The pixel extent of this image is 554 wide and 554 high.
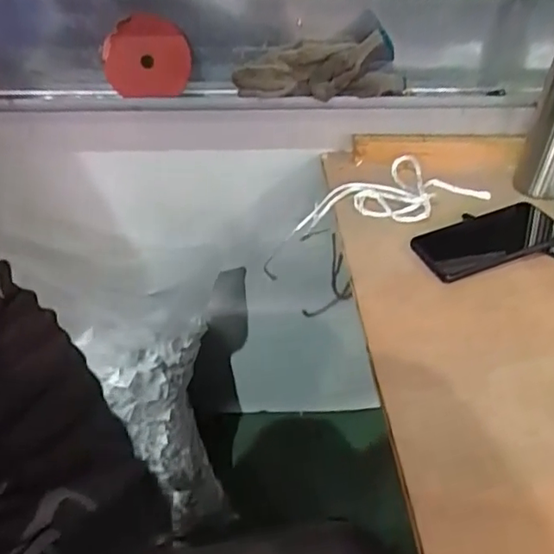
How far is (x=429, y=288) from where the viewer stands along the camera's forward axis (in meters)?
0.61

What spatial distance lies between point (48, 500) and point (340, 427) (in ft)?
3.16

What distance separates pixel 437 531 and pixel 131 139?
0.61m

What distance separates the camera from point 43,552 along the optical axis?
0.800 feet

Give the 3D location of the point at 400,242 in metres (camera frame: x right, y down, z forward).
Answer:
(0.145, -0.041, 0.682)

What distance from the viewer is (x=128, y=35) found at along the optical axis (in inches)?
28.64

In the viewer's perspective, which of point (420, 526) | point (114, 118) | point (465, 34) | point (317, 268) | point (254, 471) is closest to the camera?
point (420, 526)

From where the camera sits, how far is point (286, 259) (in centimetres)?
88.6

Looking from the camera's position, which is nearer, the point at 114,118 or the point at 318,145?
the point at 114,118

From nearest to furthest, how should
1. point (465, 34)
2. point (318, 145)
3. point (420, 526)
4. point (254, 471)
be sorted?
point (420, 526)
point (318, 145)
point (254, 471)
point (465, 34)

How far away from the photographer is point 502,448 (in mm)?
466

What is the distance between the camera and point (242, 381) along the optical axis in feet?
3.62

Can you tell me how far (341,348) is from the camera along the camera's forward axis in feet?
3.62

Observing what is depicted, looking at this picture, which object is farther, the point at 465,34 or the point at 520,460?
the point at 465,34

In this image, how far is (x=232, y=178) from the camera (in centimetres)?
83.7

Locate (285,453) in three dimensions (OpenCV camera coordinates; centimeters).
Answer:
(1.6, 34.6, 114.1)

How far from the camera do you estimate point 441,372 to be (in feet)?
1.75

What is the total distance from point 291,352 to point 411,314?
52.6 cm

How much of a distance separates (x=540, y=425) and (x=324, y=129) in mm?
468

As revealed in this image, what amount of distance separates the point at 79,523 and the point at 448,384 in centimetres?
36.1

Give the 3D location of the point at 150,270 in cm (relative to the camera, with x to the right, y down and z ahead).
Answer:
(-19.2, -1.0, 88.5)

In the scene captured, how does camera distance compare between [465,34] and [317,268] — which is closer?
[317,268]

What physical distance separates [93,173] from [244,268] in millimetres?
271
